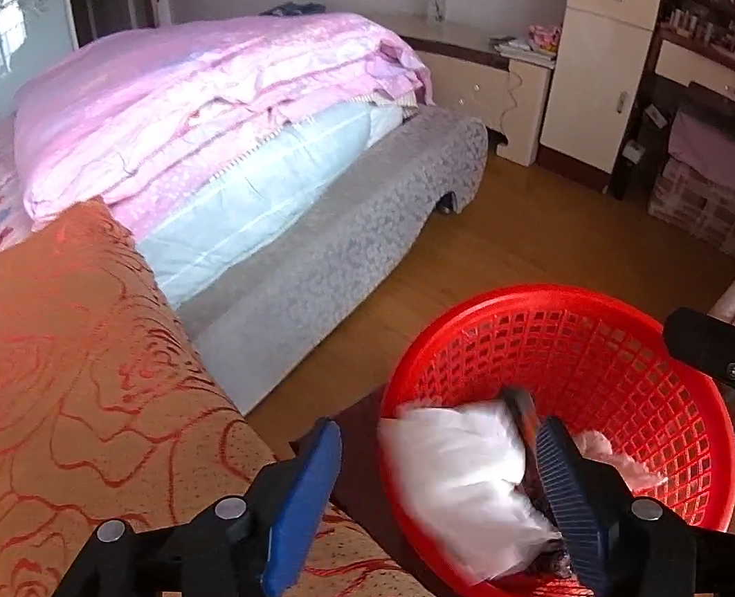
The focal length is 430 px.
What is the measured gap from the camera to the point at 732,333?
9.2cm

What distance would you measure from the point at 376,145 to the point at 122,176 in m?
0.570

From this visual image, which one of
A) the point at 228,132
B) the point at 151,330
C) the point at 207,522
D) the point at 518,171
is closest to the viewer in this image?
the point at 207,522

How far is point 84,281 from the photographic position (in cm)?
22.7

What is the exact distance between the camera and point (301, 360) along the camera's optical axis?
90.3 cm

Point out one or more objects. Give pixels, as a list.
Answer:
- crumpled white tissue (471, 485)

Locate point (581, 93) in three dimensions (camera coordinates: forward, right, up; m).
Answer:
(1.123, 0.651, 0.669)

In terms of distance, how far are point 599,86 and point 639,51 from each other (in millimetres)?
185

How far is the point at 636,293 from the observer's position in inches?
37.70

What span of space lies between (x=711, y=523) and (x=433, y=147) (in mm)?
924

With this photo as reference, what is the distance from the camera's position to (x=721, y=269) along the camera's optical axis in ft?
3.308

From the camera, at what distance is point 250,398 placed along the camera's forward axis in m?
0.800

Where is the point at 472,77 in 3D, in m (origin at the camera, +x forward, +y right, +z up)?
(1.342, 0.343, 0.791)

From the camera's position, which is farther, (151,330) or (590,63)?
(590,63)

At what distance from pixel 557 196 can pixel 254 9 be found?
2472 mm

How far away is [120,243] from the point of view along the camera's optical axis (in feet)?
0.945

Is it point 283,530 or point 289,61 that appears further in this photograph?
point 289,61

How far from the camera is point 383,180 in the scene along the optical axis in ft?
2.852
